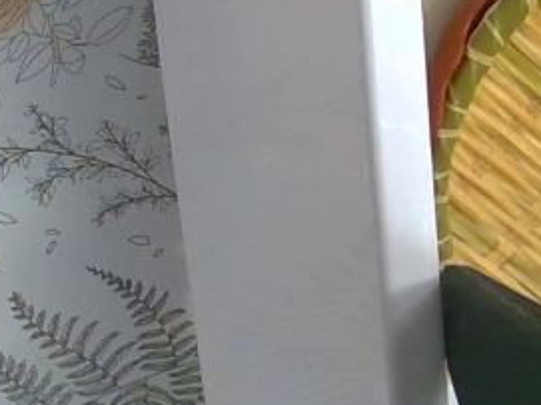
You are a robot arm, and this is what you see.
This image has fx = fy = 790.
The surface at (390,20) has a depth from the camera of 131 millimetres.
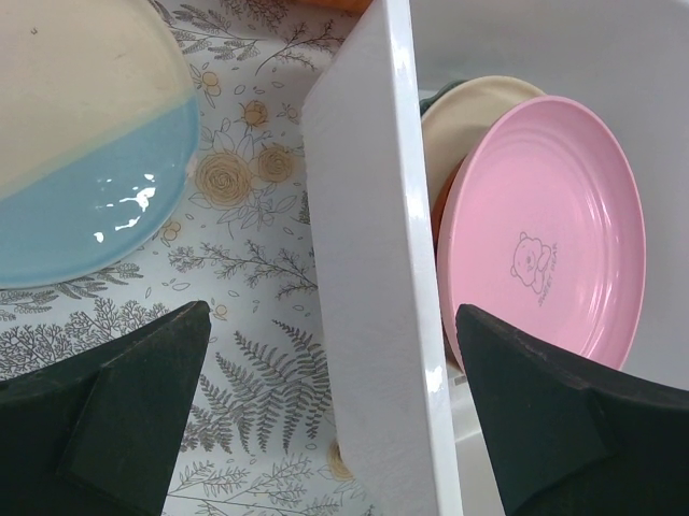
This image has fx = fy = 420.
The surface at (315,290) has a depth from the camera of 332 millimetres.
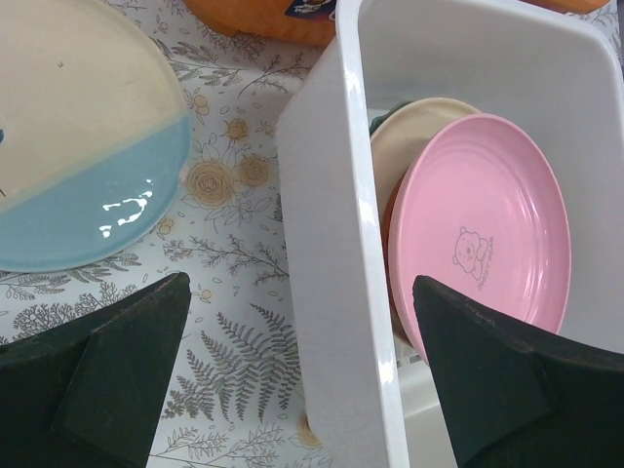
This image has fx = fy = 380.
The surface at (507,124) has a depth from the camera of 279 millimetres.
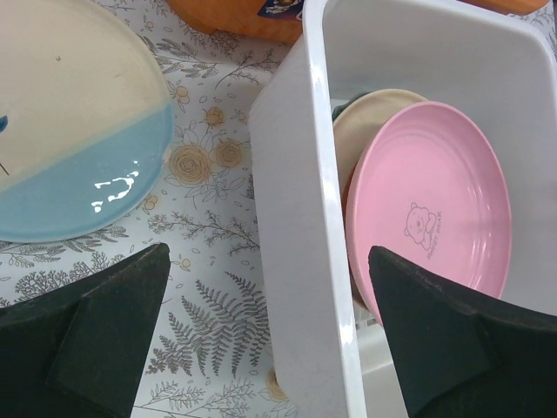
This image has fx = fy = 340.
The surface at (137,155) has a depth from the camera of 300 millimetres.
